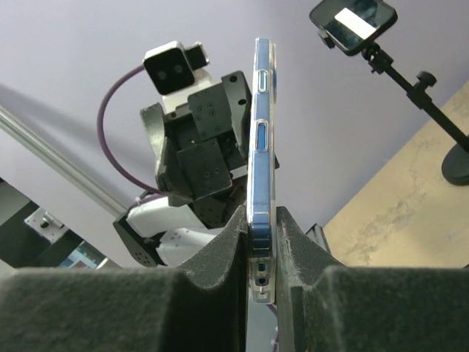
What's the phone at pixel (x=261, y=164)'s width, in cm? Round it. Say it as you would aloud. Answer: One centimetre
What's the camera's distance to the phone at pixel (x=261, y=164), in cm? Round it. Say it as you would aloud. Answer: Thirteen centimetres
